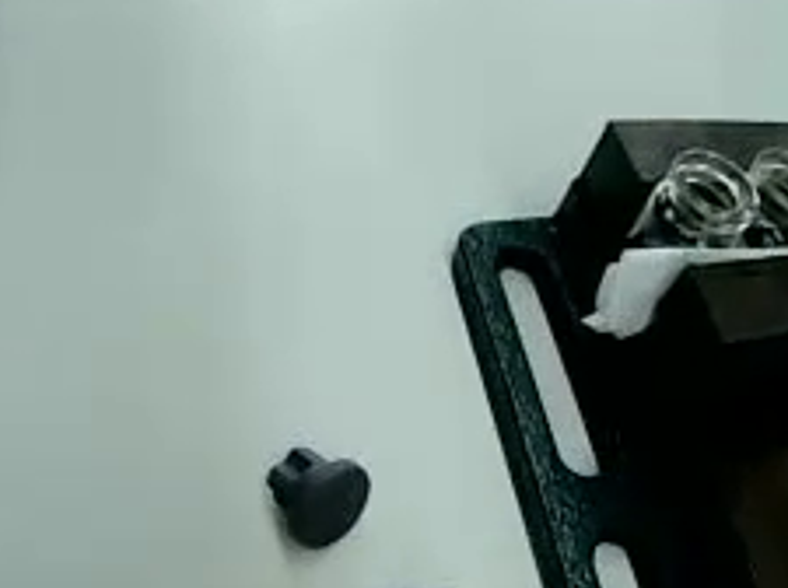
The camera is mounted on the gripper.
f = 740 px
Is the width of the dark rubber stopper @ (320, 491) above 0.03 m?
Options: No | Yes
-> No
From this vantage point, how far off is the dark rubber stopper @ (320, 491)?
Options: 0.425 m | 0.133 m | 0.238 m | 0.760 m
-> 0.133 m
